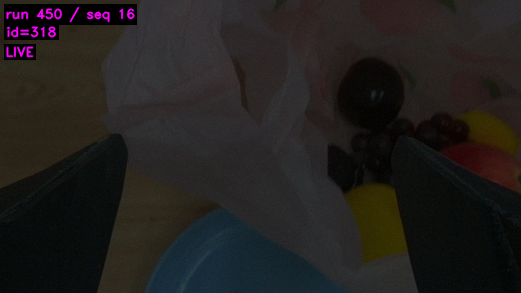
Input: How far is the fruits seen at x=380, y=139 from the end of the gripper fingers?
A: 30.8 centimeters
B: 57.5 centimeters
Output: A
